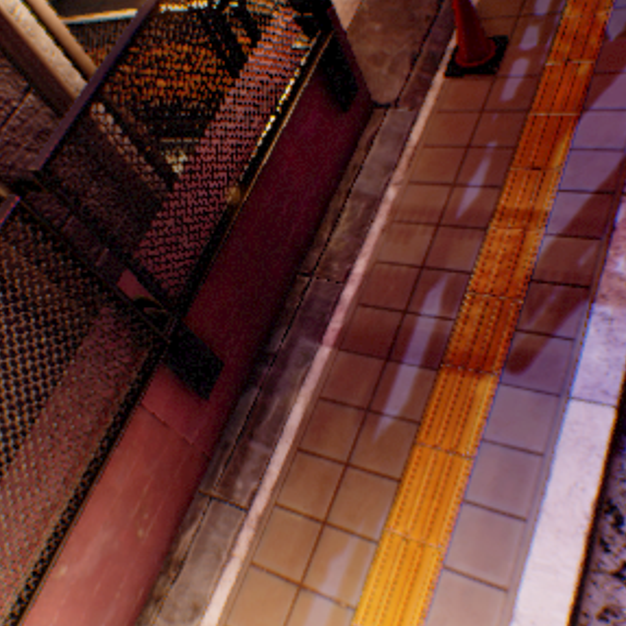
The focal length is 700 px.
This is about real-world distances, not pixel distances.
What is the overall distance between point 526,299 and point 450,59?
7.65 feet

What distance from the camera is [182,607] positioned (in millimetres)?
3936

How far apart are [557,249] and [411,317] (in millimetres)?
953

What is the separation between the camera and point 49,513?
3.37 meters

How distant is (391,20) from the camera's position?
19.2ft

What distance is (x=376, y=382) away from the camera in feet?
14.0

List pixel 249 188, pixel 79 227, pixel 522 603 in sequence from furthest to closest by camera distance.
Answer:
pixel 79 227 → pixel 249 188 → pixel 522 603

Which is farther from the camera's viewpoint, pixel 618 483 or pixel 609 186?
pixel 609 186

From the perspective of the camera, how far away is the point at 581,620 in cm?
344

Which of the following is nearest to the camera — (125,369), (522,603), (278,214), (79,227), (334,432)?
(522,603)

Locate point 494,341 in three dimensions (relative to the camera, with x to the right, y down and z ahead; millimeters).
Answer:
(1028, 151, 4133)

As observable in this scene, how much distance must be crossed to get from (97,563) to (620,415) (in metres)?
2.86

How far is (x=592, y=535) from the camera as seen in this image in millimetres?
3594

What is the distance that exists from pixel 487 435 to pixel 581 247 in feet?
4.23

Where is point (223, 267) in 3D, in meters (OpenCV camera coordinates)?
(-0.55, -0.29, 4.16)

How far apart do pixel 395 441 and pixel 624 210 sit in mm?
1938

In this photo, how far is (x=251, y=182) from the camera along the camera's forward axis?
3.94m

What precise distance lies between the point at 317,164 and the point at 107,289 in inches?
86.4

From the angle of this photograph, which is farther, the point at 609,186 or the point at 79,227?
the point at 79,227

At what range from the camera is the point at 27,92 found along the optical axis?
4469mm

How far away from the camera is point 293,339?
15.2 ft

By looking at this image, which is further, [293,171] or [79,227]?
[79,227]

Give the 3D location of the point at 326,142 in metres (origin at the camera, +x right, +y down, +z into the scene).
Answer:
(0.08, -1.23, 4.95)
